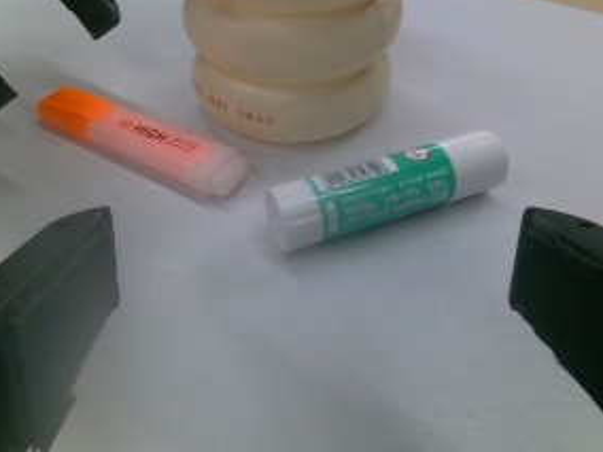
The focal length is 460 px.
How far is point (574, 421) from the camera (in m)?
0.13
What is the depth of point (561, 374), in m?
0.14
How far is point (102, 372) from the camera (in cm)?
14.6
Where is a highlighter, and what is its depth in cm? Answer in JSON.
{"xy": [177, 153], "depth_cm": 20.1}
